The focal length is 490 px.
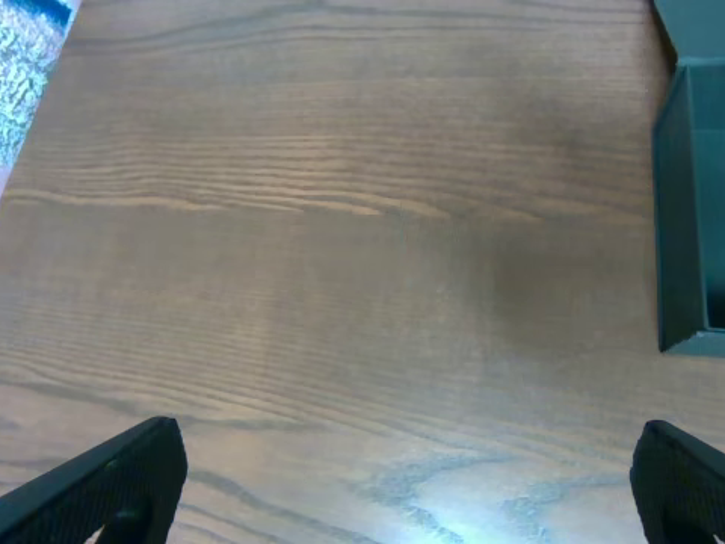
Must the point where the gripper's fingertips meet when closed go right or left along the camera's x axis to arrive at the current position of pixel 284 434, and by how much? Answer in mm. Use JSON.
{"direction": "left", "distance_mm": 68}

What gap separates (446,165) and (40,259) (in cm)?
43.1

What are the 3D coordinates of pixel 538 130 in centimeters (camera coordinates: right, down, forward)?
(15.0, -12.0, 40.6)

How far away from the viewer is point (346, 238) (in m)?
0.432

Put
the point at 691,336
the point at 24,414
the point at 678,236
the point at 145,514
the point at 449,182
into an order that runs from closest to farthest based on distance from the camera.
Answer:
the point at 145,514 < the point at 691,336 < the point at 678,236 < the point at 449,182 < the point at 24,414

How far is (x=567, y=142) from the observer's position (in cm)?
39.5

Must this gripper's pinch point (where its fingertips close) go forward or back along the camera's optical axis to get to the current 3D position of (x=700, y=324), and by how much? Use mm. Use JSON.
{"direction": "forward", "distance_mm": 159}

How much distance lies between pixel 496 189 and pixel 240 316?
0.246 metres

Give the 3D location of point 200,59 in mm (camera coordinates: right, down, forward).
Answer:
(-179, -236, 559)

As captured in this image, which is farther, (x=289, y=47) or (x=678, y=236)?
(x=289, y=47)

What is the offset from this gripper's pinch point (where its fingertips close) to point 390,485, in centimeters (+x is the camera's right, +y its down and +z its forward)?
(1.4, 12.3, 26.3)

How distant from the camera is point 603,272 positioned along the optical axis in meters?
0.354

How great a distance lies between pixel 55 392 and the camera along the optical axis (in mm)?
479

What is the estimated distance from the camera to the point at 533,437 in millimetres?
336

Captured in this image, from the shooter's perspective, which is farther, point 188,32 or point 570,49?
point 188,32

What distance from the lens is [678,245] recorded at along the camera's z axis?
0.968 ft

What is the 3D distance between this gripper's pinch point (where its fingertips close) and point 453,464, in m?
0.280

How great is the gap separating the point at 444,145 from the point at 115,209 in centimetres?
34.4

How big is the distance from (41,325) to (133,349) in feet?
0.386

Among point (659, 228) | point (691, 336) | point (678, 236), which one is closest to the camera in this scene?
point (691, 336)

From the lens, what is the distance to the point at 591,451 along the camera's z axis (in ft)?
1.056

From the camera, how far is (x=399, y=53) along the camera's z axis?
0.477m

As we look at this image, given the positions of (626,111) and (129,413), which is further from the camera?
(129,413)

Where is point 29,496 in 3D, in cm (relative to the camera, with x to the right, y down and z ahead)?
(-4.3, 2.9, 6.7)

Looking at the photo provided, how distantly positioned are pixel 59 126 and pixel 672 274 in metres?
0.648

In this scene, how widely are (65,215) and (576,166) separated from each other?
0.514 m

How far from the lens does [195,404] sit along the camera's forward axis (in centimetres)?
42.9
